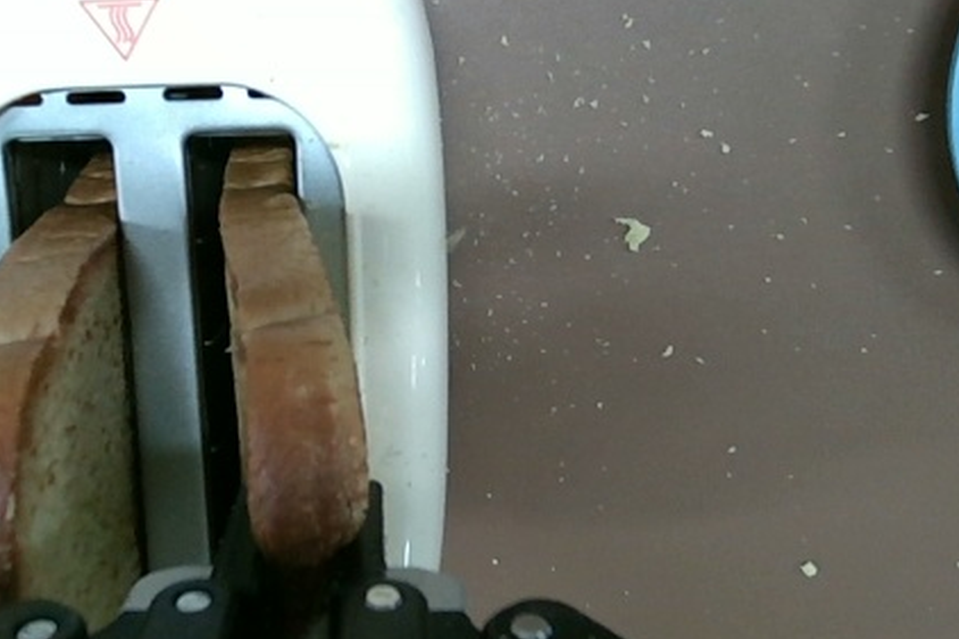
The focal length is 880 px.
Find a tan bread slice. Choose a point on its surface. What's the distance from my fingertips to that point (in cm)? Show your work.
Where the fingertips would meet: at (309, 531), depth ≈ 16.4 cm
Tan bread slice: at (303, 437), depth ≈ 12.6 cm
Forward = object depth - fingertip depth = 12.6 - 16.4 = -3.8 cm
Right of the fingertips ≈ 0.2 cm
Down from the fingertips ≈ -2.8 cm
Distance = sqrt(forward^2 + right^2 + down^2) = sqrt((-3.8)^2 + 0.2^2 + (-2.8)^2) = 4.7 cm
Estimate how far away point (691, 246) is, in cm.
35.3
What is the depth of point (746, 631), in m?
0.380
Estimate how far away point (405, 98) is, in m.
0.190
